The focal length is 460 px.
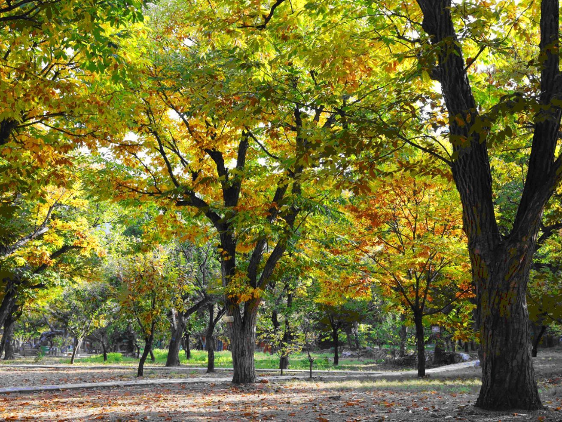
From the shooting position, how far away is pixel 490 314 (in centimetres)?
605

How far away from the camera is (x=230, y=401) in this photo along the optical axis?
30.8ft

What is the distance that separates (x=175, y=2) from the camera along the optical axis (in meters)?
12.3

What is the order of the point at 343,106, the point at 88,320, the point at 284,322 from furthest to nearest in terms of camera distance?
the point at 88,320, the point at 284,322, the point at 343,106

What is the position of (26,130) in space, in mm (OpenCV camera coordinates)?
(-5002, -1570, 8964)

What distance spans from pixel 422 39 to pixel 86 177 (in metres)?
10.1

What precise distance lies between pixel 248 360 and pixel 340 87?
7701 millimetres

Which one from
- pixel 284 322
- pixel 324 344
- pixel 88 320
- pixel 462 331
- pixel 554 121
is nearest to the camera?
pixel 554 121

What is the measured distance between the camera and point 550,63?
236 inches

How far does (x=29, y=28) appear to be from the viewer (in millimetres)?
5967

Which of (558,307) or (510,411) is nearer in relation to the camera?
(510,411)

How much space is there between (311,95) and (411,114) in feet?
6.44

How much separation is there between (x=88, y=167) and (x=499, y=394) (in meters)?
14.9

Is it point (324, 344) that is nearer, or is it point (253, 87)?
point (253, 87)

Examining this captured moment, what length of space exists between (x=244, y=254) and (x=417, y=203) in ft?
22.5

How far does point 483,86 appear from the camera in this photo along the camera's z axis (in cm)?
811

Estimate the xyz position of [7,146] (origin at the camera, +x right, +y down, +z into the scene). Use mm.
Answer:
(-4798, -1136, 7991)

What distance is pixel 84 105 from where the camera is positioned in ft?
24.1

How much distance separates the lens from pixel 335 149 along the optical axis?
6140 mm

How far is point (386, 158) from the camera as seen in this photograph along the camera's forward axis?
6613mm

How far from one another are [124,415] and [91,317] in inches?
1047

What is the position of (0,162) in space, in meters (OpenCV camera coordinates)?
(-4.67, -0.80, 7.59)

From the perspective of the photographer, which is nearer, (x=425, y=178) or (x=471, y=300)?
(x=425, y=178)
